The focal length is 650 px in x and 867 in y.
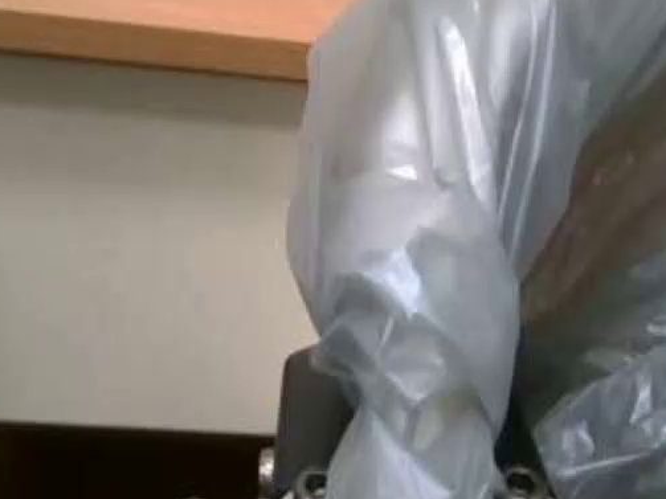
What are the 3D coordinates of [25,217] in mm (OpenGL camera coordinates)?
(-144, 11, -304)

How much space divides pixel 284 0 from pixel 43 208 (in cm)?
17.4

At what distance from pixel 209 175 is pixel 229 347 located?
0.225 feet

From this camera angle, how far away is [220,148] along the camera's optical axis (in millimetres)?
300

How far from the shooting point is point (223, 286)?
1.049 feet

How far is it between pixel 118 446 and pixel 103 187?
16.82 inches

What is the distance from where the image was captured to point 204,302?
12.67 inches

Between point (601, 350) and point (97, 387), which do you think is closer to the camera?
point (601, 350)

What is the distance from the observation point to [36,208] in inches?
11.92

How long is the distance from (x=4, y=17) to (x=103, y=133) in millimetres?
52

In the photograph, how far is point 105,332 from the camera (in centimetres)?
32.3

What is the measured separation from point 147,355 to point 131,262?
0.039 m

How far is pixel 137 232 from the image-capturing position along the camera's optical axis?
1.014 feet

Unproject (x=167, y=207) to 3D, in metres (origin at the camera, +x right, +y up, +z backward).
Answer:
(-0.078, 0.015, -0.307)

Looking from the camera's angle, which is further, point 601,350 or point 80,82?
point 80,82

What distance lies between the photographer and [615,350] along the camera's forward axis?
0.547ft

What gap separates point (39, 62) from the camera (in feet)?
0.926

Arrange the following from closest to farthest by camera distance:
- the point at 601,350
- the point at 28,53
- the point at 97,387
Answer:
the point at 601,350 → the point at 28,53 → the point at 97,387

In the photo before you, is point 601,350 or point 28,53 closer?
point 601,350

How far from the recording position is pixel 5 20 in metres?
0.265

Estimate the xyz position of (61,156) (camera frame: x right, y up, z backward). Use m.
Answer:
(-0.123, 0.031, -0.296)

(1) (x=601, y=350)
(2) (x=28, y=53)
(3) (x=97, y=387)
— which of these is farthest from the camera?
(3) (x=97, y=387)

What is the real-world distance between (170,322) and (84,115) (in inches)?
3.31
